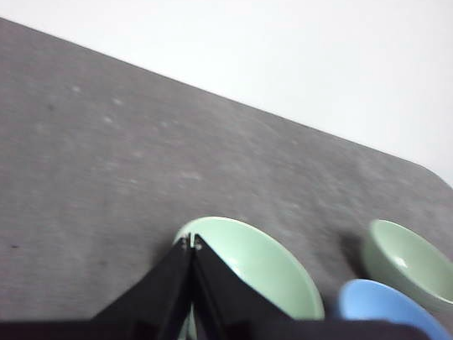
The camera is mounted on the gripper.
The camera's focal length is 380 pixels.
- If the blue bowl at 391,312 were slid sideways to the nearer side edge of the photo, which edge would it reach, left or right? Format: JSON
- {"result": "right"}
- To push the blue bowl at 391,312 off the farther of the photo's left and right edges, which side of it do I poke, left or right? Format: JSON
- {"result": "right"}
